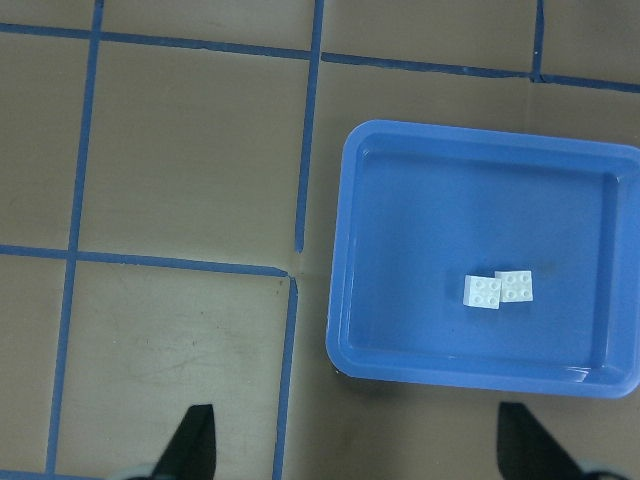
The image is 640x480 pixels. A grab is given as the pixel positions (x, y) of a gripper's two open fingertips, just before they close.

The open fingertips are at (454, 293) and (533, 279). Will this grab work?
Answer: Yes

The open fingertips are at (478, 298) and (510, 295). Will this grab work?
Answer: No

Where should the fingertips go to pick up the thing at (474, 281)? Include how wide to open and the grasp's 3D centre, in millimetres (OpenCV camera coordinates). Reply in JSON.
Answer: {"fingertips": [[493, 262], [495, 316]], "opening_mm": 59, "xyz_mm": [184, 55, 502]}

